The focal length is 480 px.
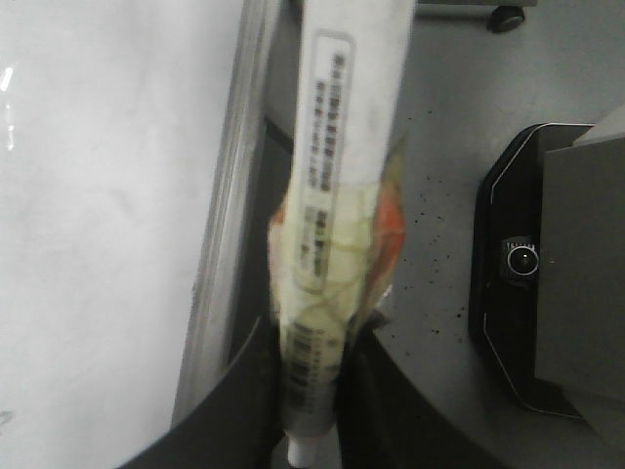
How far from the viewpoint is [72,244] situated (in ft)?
0.636

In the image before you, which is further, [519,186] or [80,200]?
[519,186]

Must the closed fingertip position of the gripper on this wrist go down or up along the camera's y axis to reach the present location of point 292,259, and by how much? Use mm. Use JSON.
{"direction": "up", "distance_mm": 25}

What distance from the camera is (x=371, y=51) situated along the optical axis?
65 mm

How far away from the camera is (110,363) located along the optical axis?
206 mm

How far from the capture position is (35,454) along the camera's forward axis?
7.42 inches

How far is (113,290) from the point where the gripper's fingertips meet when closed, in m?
0.122

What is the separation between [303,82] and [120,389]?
0.611ft

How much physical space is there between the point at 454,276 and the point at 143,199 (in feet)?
2.957

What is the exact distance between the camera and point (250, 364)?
0.088 meters

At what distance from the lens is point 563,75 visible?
105.5cm

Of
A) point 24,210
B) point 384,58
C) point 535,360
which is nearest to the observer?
point 384,58

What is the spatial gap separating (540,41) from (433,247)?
1.687 feet

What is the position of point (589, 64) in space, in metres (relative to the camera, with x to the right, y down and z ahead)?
(0.597, -0.324, 1.050)

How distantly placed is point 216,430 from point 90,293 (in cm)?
15.2

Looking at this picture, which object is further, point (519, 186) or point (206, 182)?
point (519, 186)

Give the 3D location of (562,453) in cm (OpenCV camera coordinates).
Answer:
(47.8, 45.8, 93.3)

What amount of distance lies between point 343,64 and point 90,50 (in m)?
0.165

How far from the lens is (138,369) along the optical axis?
0.213m

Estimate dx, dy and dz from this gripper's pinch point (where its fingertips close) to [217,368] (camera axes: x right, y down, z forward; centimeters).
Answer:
(-4.6, 4.1, 11.6)

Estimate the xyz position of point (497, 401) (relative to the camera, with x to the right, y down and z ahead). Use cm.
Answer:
(36.8, 37.1, 96.8)

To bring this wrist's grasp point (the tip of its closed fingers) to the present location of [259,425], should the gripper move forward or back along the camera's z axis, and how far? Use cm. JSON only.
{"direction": "back", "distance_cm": 4.4}

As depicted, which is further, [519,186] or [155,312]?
[519,186]

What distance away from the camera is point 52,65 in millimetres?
186

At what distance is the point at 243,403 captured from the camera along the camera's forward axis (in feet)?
0.251

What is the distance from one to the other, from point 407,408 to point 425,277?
986 millimetres

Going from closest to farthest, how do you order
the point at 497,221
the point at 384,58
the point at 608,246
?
the point at 384,58 → the point at 608,246 → the point at 497,221
